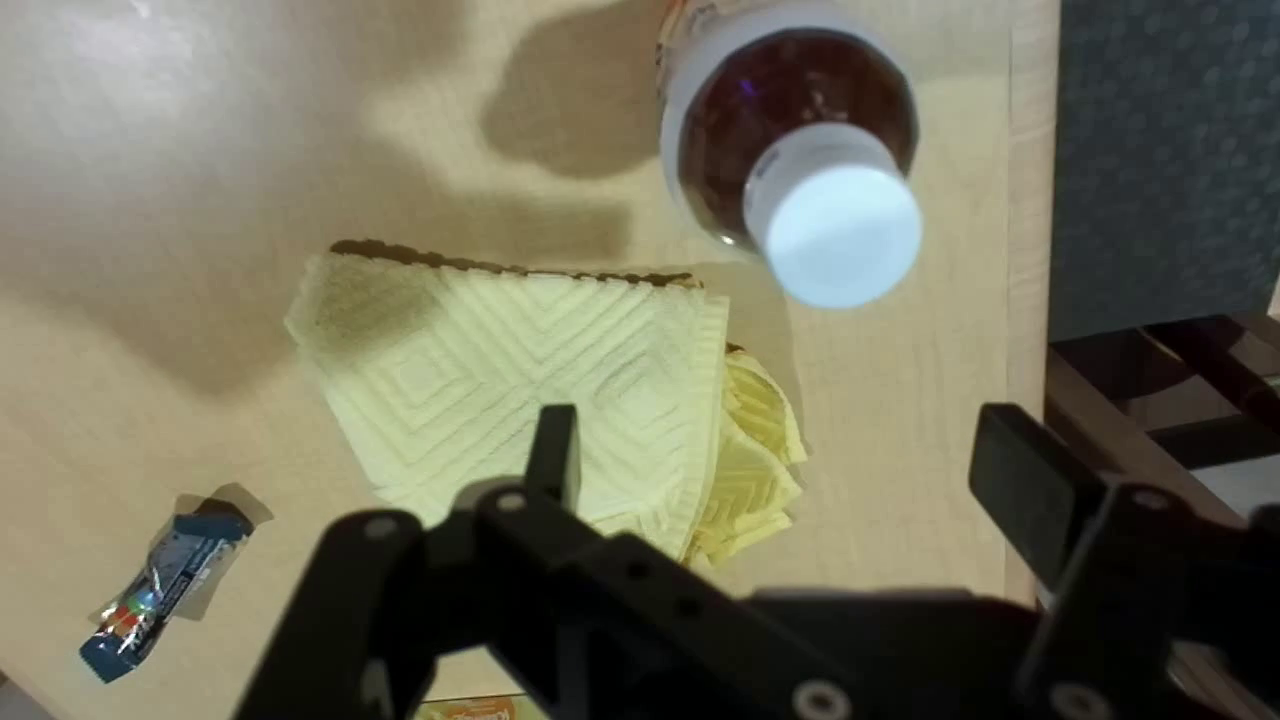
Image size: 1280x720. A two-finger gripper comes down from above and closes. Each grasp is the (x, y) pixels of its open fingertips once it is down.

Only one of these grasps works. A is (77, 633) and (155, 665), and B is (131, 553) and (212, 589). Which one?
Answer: B

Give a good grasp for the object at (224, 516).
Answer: [[131, 547], [219, 587]]

